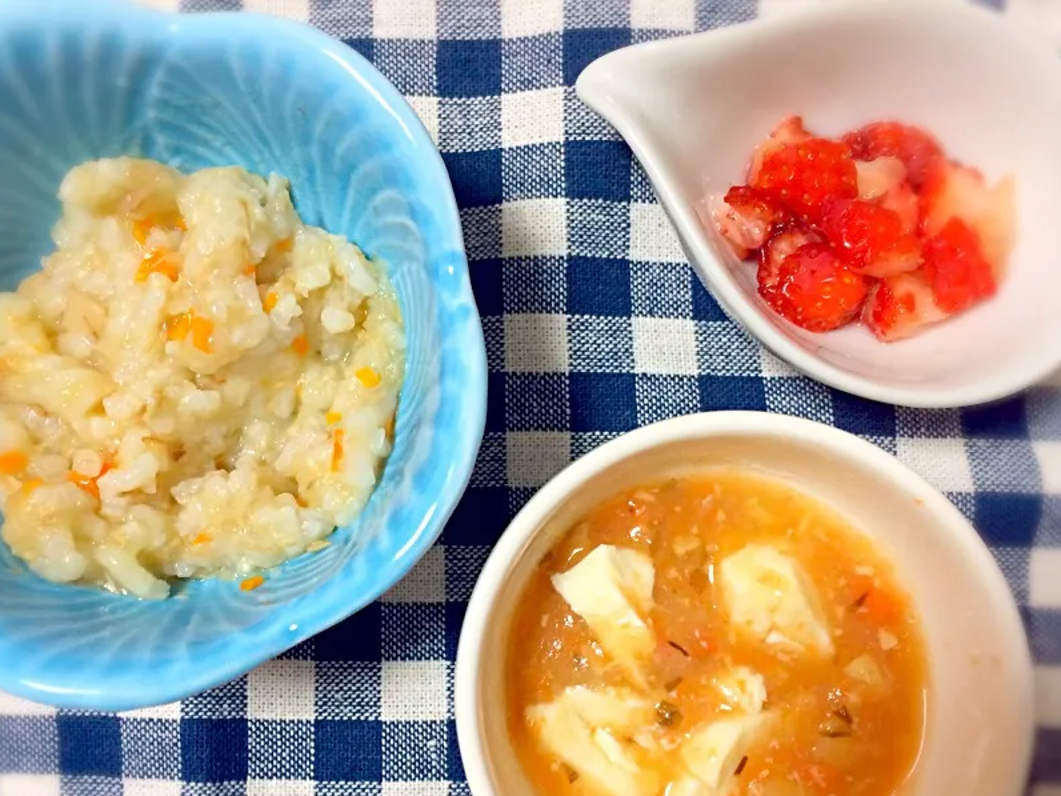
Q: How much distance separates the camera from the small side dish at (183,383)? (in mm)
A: Around 201 mm
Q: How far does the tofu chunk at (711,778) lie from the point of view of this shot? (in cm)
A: Around 20.7 cm
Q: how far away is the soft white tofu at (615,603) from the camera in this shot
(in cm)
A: Around 20.7 cm
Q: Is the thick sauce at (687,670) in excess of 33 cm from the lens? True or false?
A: False
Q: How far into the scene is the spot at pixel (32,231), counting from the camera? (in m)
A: Around 0.219 m
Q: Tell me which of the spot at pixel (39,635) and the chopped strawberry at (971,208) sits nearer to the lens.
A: The spot at pixel (39,635)
